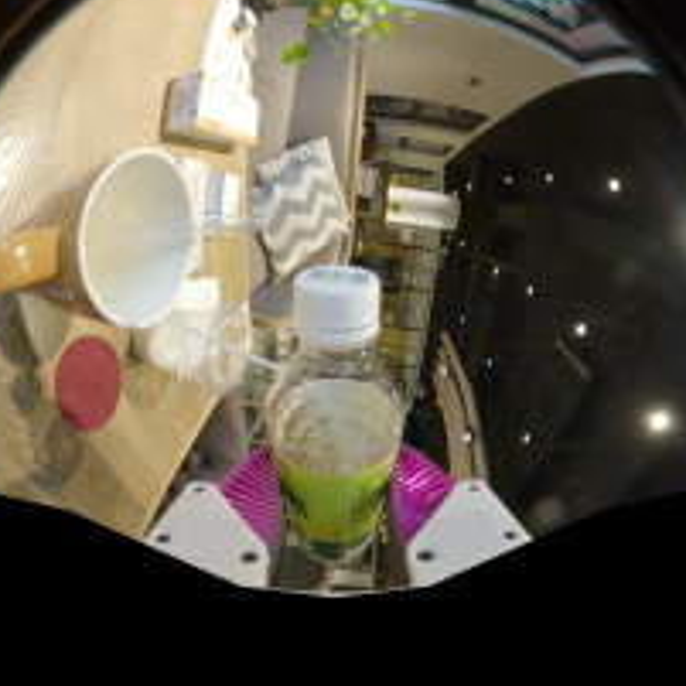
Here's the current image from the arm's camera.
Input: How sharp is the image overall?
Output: Somewhat blurry and low resolution
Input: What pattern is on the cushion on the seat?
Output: It has a grey and white zigzag pattern.
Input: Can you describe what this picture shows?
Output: A gripper with magenta fingers holds a clear bottle with a green label beside a wooden table with a mug and other items, in an indoor seating area.
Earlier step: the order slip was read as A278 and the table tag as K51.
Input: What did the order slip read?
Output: A278
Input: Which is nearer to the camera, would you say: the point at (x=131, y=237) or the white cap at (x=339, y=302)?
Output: the white cap
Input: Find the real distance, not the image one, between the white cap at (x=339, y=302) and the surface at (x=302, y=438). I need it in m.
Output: 0.045 metres
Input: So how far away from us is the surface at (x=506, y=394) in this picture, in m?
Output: 3.097 metres
